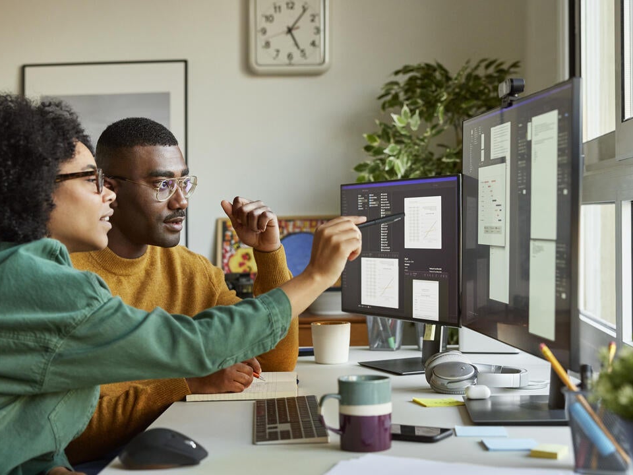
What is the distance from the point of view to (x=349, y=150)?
11.4 ft

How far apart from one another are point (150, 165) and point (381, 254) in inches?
24.2

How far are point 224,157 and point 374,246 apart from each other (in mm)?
1959

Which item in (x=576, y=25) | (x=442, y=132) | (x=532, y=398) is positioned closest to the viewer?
(x=532, y=398)

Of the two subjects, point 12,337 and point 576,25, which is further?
point 576,25

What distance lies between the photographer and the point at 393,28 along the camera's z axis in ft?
11.4

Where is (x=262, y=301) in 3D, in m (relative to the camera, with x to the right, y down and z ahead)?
(-0.08, 0.09, 1.06)

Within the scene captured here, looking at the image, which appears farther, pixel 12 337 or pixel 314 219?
pixel 314 219

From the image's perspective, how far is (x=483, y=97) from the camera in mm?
3115

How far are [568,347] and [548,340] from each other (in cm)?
5

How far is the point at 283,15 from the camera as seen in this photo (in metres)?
3.44

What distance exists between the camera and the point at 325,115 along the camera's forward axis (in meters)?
3.48

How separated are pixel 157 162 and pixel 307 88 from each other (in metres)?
1.77

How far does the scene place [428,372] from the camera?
141cm

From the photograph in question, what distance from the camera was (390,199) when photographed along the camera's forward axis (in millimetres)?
1623

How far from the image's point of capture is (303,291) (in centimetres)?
111

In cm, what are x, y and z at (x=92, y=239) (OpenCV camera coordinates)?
(-37, 0, 122)

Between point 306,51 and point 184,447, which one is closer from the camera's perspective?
point 184,447

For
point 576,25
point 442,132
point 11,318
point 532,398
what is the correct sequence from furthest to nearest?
point 442,132 > point 576,25 > point 532,398 > point 11,318

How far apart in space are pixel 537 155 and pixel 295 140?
2467 mm

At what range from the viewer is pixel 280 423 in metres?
1.12

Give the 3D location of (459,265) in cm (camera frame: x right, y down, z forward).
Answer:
(28, 6, 148)

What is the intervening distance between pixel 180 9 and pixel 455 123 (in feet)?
4.62
